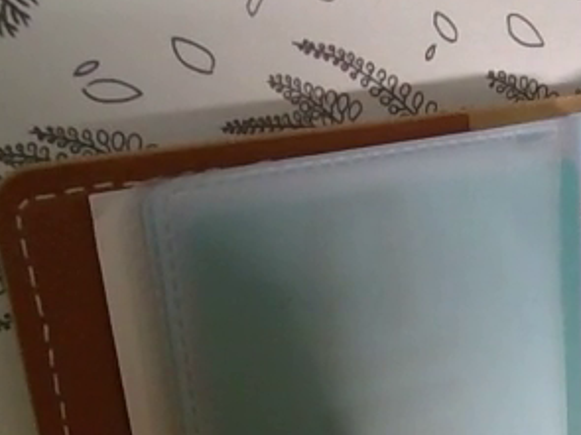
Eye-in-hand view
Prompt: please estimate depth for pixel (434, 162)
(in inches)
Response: 3.7 in.

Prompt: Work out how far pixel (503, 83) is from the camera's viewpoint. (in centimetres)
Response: 10.9 cm.

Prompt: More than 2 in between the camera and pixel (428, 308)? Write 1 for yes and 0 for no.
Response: 1

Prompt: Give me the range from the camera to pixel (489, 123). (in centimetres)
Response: 10.6 cm.

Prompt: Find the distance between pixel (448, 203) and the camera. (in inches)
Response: 3.8 in.

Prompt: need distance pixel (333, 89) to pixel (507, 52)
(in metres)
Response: 0.027 m.

